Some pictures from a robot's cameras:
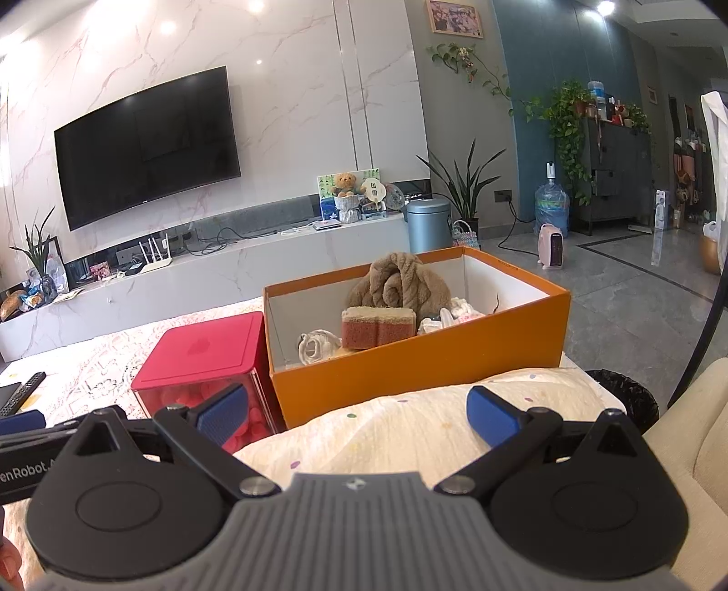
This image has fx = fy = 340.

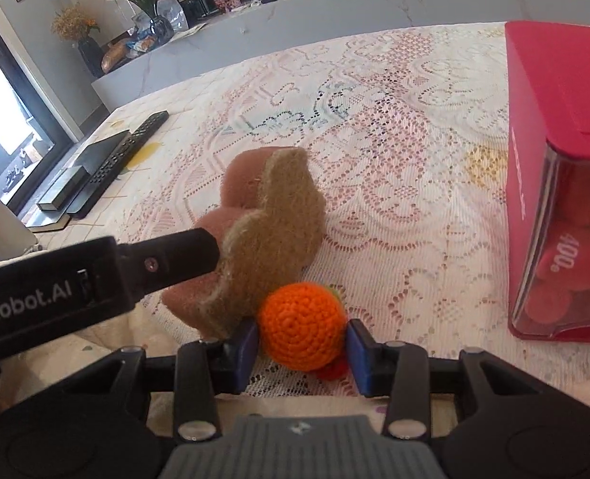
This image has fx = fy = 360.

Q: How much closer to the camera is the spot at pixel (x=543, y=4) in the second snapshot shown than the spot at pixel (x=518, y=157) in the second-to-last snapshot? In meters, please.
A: 1.12m
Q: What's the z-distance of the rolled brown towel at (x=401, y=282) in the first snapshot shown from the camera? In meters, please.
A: 0.42m
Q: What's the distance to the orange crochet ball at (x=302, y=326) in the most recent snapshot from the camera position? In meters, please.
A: 0.12m
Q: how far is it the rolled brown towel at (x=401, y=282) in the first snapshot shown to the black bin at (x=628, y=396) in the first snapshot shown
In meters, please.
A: 0.54m
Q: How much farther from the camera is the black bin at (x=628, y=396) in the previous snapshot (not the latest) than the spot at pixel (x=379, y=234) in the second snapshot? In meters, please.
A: 0.29m
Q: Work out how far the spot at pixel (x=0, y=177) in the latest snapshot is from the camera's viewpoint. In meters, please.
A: 2.47m
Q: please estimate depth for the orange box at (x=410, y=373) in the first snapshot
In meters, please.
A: 0.26m
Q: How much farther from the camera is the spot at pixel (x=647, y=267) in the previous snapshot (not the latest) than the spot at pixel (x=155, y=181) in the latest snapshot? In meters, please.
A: 1.15m
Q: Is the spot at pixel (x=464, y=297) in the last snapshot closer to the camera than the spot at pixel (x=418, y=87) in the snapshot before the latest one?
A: yep
